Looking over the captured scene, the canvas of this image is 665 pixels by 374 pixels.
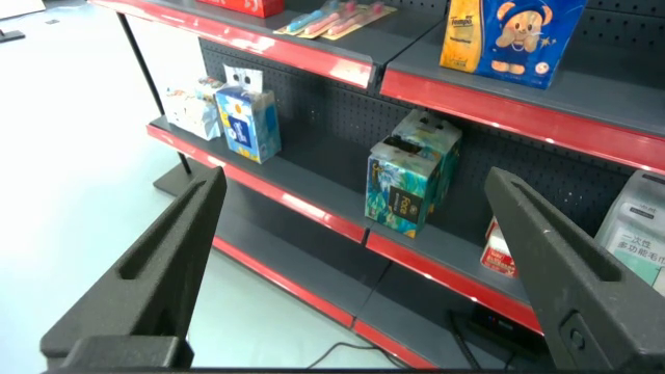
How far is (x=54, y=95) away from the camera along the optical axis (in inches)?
87.09

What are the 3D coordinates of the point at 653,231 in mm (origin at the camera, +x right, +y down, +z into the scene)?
(601, 71, 627)

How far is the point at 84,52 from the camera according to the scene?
263.2cm

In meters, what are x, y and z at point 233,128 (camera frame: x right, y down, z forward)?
(-0.263, -0.175, 0.930)

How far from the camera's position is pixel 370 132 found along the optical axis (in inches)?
38.18

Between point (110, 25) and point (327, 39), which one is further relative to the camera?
point (110, 25)

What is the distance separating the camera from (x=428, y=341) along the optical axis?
0.955 meters

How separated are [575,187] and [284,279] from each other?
0.828 meters

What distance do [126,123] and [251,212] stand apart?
120.4 centimetres

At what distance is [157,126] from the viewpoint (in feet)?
3.575

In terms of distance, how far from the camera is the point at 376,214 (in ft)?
2.601

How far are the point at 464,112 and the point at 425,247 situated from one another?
1.179ft

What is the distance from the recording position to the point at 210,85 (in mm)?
1029

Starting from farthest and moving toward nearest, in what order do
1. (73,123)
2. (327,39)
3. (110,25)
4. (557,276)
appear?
1. (110,25)
2. (73,123)
3. (327,39)
4. (557,276)

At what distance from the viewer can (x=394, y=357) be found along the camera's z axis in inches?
40.31

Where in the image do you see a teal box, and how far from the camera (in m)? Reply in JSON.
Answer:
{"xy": [410, 178], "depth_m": 0.672}

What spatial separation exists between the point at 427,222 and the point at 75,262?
131.1 cm

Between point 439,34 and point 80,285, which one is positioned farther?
point 80,285
